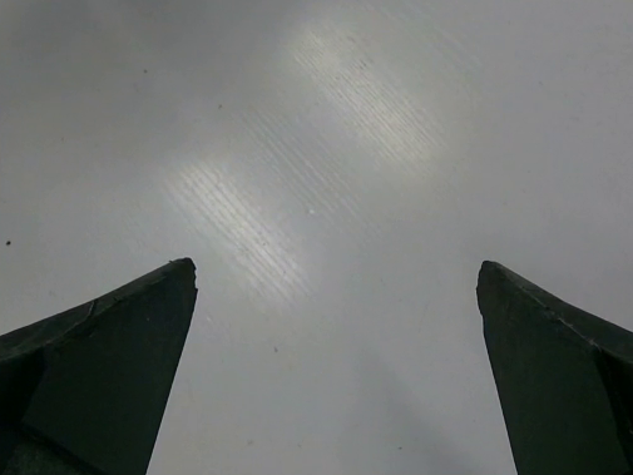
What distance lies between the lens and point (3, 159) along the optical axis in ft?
1.413

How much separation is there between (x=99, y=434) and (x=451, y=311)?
0.842 ft

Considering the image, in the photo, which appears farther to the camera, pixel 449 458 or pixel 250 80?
pixel 250 80

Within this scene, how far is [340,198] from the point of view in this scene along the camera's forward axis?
34.5 centimetres

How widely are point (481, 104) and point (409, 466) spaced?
0.245 meters

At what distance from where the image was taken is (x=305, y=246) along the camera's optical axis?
0.352 meters

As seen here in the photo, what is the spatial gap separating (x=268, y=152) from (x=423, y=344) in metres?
0.173

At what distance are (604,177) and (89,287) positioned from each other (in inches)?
15.08

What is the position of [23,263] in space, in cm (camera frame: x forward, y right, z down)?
(42.1, -24.0, 2.1)

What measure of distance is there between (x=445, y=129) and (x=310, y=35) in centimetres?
12.3

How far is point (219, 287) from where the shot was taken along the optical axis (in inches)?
14.54

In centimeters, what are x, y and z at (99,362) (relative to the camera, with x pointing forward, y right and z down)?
(10.0, -4.2, 2.4)

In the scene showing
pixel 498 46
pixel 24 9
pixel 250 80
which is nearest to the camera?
pixel 498 46

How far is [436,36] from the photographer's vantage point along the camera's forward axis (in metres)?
0.329

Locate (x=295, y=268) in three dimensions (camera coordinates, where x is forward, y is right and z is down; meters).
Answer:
(0.353, -0.015, 0.022)

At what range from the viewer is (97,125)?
405mm

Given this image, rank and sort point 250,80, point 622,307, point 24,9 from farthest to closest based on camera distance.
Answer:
1. point 24,9
2. point 250,80
3. point 622,307

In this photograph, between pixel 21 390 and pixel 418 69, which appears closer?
pixel 21 390

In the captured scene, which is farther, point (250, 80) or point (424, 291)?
point (250, 80)

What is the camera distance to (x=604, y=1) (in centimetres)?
29.8

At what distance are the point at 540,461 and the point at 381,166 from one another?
257mm

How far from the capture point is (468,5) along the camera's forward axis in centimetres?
32.4

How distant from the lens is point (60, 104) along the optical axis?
1.365 feet
